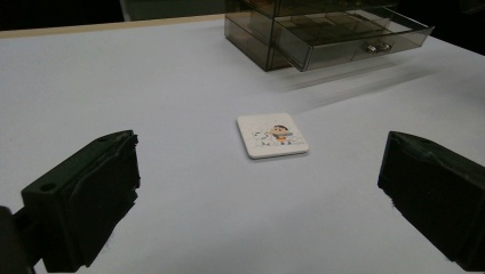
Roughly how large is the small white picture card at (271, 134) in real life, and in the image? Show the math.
Actual size ~ 5.7 cm
Opposite edges: (242, 138), (299, 131)
Apparent size = sqrt((299 - 242)**2 + (138 - 131)**2) = 57 px
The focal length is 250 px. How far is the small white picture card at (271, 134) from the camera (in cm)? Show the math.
Distance from the camera = focal length * actual size / apparent size = 250 * 5.7 / 57 = 25.0 cm
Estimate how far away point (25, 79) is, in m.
0.283
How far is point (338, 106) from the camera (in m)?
0.293
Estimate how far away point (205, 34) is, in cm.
42.3
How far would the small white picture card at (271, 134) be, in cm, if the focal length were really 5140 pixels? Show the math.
Distance from the camera = focal length * actual size / apparent size = 5140 * 5.7 / 57 = 514.0 cm
